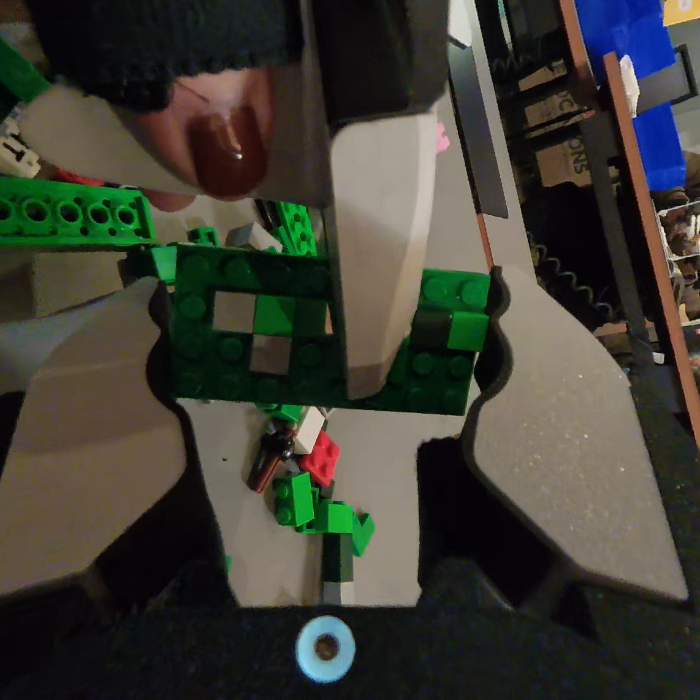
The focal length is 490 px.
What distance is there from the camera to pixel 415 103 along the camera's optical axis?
0.202 ft

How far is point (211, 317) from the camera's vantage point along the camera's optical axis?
0.100 meters

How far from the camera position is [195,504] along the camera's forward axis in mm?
77

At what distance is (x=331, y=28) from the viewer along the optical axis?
0.057 metres

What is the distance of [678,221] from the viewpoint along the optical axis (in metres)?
1.465

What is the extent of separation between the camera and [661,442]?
8.0cm

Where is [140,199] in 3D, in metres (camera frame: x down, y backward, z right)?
(-0.045, -0.138, -0.061)

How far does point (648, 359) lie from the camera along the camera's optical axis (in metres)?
1.499

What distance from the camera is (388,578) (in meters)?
0.228

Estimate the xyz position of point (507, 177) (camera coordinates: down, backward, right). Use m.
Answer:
(-0.196, -0.541, 0.175)

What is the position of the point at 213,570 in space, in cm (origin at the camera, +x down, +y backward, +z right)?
(2.6, -6.2, -1.7)

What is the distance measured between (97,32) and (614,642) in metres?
0.085

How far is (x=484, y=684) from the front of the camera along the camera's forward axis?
5.1 centimetres
